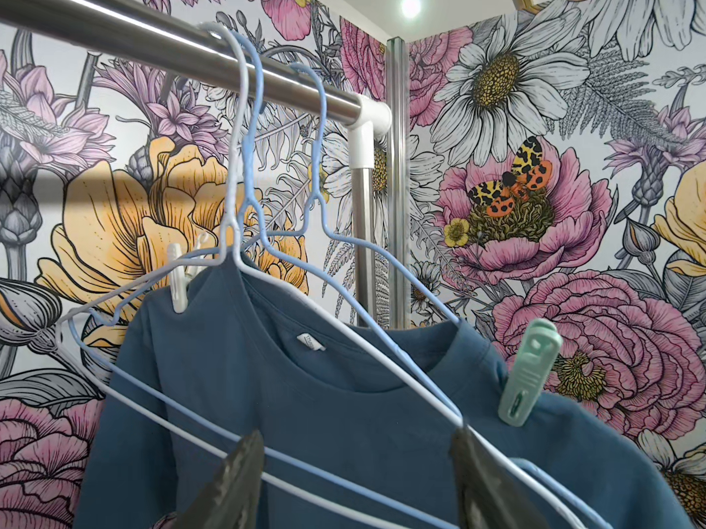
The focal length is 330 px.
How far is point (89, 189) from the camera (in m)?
0.316
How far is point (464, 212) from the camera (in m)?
0.718
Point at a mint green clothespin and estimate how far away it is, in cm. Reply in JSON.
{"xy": [541, 344], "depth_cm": 14.8}
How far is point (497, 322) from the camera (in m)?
0.712
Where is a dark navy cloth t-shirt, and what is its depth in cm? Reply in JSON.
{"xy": [227, 356], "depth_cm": 28.0}
